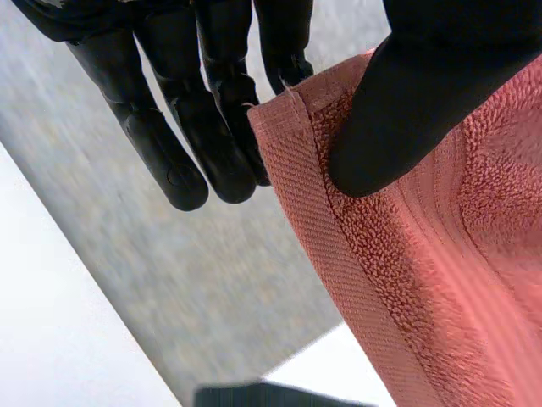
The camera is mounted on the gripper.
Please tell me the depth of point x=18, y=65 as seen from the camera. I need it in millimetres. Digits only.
592

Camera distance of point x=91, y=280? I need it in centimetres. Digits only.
63.2

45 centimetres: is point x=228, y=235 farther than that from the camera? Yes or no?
yes

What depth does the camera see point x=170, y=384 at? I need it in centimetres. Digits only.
68.2

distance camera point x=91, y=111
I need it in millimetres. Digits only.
619

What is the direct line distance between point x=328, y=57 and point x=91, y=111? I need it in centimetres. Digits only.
48.9

